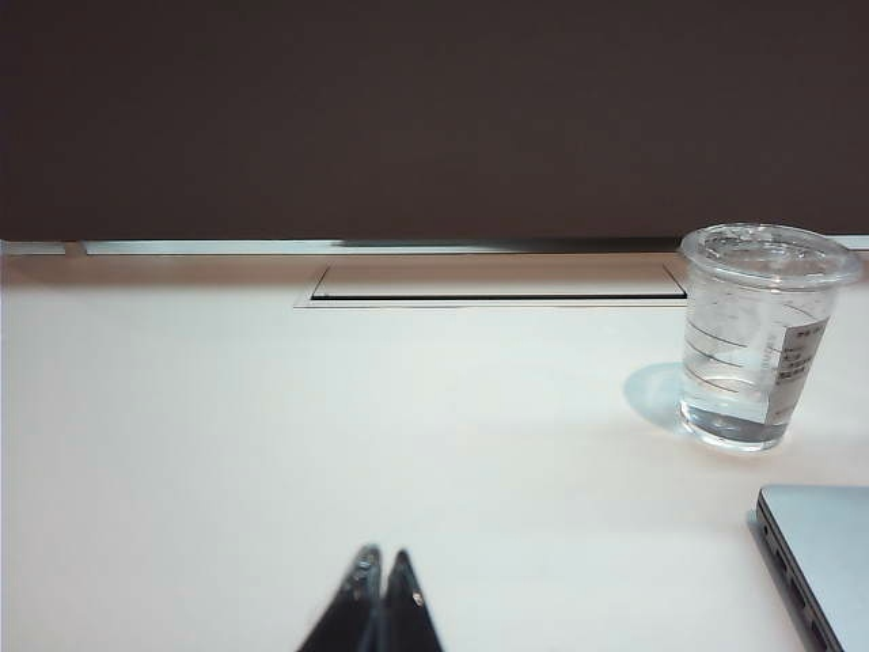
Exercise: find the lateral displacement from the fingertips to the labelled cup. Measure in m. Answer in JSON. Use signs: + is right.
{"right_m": 0.191}

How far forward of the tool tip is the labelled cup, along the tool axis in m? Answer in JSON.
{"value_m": 0.250}

